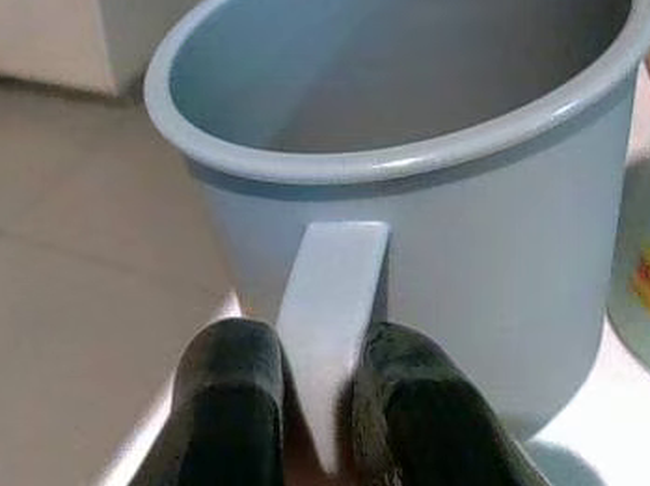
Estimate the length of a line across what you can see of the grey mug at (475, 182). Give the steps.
Actual size ≈ 7.1 cm
Opposite edges: (234, 272), (629, 126)
Size in the image = √((629 − 234)² + (272 − 126)²) = 421 px
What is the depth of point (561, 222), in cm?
12.5
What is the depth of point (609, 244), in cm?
14.6
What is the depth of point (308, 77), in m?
0.180
